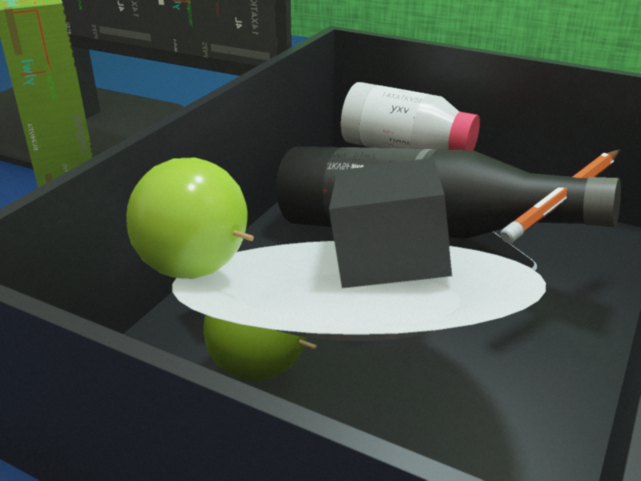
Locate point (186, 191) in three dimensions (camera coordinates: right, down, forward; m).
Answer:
(-0.061, -0.022, 0.319)

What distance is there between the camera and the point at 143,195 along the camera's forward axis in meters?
0.323

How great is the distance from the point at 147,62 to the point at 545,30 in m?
0.492

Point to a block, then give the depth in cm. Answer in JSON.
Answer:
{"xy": [390, 224], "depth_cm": 35.2}

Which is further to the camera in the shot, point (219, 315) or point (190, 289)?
point (190, 289)

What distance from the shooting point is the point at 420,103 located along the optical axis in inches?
19.54

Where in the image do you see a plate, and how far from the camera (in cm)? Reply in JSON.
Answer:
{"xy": [323, 300], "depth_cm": 34.6}

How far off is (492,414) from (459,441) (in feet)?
0.092

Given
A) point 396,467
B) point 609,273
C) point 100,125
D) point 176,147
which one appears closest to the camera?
point 396,467

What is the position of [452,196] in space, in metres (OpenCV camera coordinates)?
(0.085, -0.028, 0.450)

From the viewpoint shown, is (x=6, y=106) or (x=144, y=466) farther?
(x=6, y=106)

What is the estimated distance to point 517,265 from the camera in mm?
363

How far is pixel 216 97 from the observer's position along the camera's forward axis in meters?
0.464

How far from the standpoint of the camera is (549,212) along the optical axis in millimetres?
424

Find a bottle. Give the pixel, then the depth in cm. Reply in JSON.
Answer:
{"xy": [405, 120], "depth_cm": 49.7}

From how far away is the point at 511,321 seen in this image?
1.479ft

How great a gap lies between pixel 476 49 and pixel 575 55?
0.362 meters

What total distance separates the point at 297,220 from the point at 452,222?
0.412ft

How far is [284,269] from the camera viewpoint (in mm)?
394

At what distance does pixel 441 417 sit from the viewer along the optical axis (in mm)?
383
